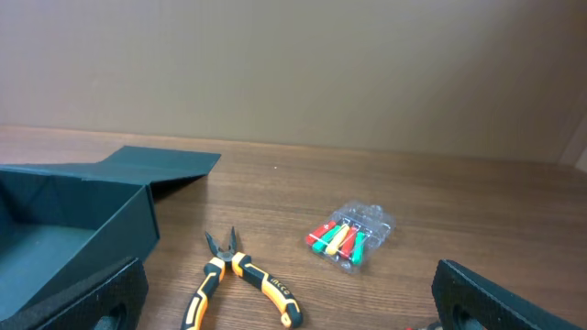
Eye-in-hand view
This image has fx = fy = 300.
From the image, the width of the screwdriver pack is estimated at 71 mm.
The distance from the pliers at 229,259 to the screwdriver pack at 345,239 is 136 mm.
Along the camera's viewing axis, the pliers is 319 mm out.
